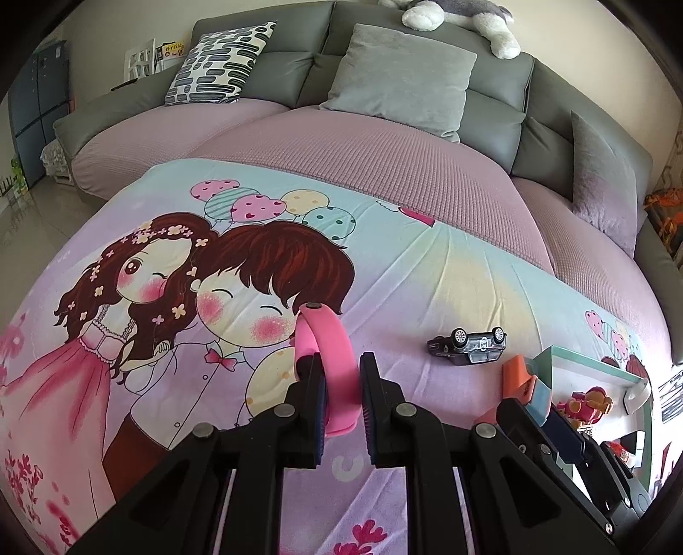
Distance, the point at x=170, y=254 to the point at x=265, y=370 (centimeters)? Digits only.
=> 15.4
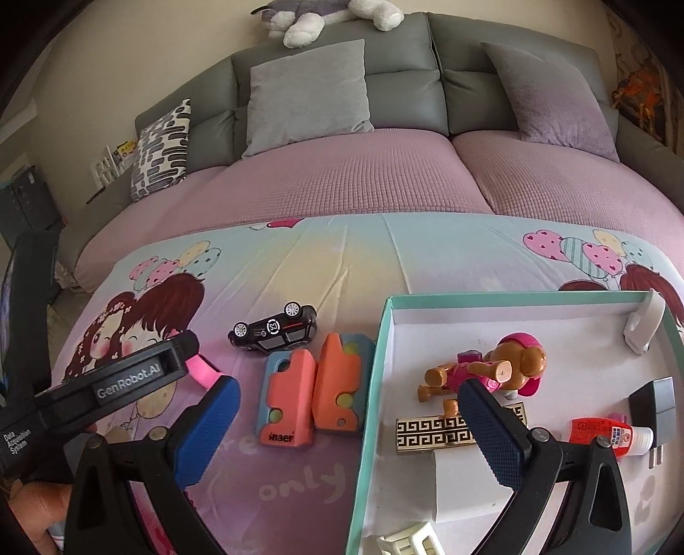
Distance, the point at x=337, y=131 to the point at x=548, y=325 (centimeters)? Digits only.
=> 69.5
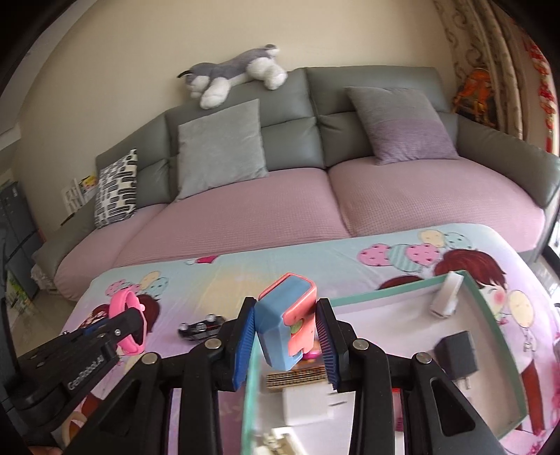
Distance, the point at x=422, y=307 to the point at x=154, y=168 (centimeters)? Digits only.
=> 127.8
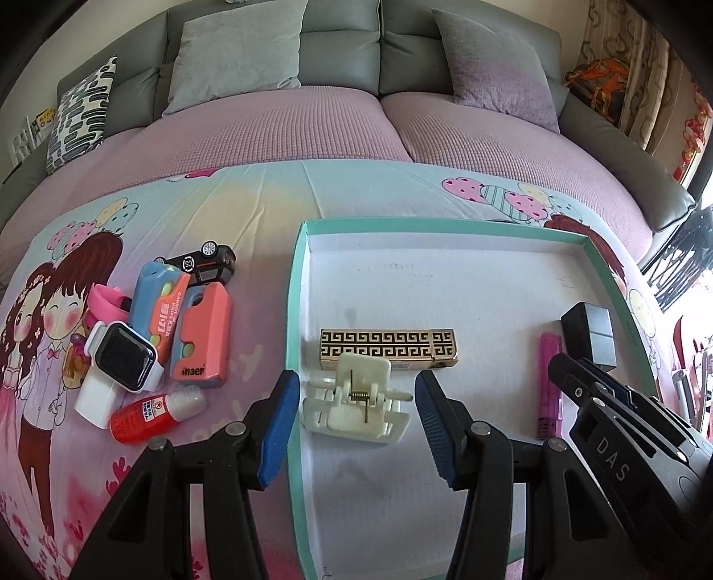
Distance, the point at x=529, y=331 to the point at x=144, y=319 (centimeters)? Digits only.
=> 26.9
